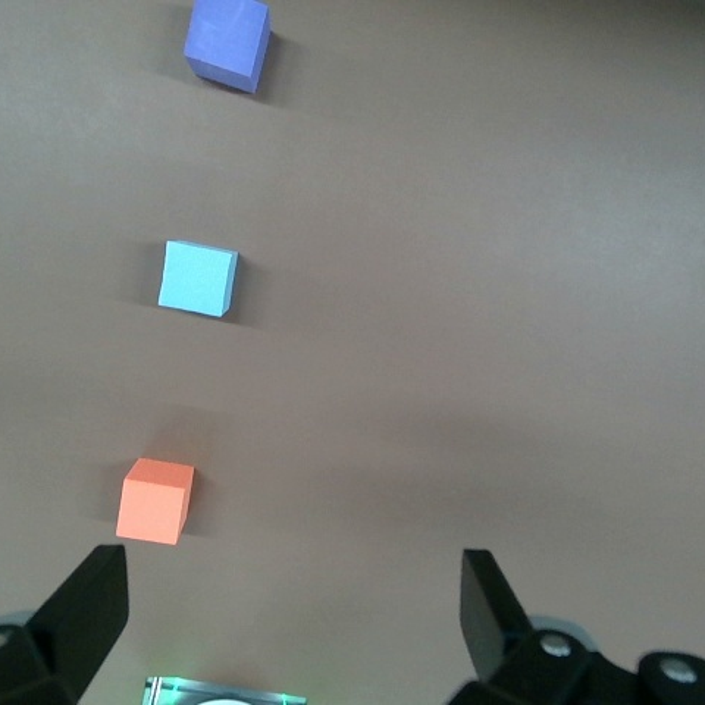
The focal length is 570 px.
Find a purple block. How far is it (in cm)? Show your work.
Pixel: (229, 41)
Edges: (187, 31), (265, 50)
Span in pixels = sqrt((265 - 187)^2 + (50 - 31)^2) = 80 px
Actual span ≈ 6.8 cm
Depth = focal length * actual span / span in pixels = 570 * 6.8 / 80 = 48.5 cm
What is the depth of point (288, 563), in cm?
65.2
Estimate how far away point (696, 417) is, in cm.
65.9
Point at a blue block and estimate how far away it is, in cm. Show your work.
Pixel: (199, 276)
Edges: (191, 312), (203, 245)
Span in pixels = sqrt((203 - 191)^2 + (312 - 245)^2) = 68 px
Actual span ≈ 6.1 cm
Depth = focal length * actual span / span in pixels = 570 * 6.1 / 68 = 51.1 cm
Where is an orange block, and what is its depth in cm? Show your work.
Pixel: (156, 501)
Edges: (148, 540), (161, 462)
Span in pixels = sqrt((161 - 148)^2 + (540 - 462)^2) = 79 px
Actual span ≈ 8.0 cm
Depth = focal length * actual span / span in pixels = 570 * 8.0 / 79 = 57.7 cm
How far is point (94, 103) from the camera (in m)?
0.54
